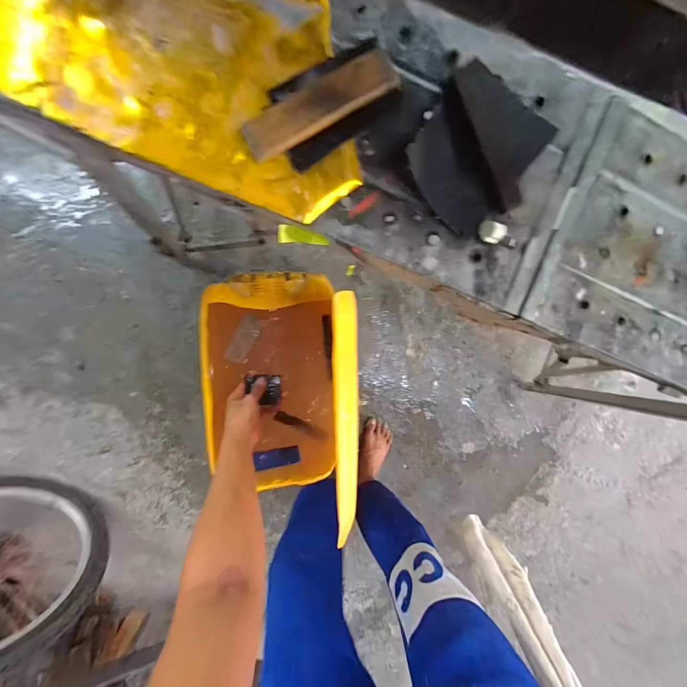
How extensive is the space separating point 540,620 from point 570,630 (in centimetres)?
107.3

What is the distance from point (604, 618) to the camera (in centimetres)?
131.0

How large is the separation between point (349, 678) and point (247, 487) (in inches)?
12.87

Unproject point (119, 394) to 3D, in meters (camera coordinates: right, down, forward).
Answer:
(-0.661, 0.149, 1.003)

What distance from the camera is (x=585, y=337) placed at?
38.6 centimetres

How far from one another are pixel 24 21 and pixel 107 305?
0.843 m

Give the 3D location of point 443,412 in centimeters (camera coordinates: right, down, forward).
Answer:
(34.0, 23.3, 114.9)

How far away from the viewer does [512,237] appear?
361mm

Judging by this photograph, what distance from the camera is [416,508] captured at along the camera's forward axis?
114.7 centimetres

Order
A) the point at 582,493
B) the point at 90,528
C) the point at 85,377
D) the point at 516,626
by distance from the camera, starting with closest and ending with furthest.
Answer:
1. the point at 516,626
2. the point at 90,528
3. the point at 85,377
4. the point at 582,493

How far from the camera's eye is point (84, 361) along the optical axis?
1006mm

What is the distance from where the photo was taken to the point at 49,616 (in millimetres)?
765

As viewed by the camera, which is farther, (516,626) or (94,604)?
(94,604)

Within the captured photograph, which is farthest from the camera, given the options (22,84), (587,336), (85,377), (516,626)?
(85,377)

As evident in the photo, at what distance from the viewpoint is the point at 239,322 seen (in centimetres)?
62.4

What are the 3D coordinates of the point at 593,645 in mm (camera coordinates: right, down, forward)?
(956, 1156, 1300)

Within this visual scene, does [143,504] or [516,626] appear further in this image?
[143,504]

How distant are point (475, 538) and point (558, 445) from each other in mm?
713

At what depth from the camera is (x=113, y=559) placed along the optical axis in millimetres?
1079

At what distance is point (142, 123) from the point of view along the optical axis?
0.315 meters

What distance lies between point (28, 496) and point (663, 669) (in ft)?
7.686

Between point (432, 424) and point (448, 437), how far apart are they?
76 millimetres

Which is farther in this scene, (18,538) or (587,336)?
(18,538)
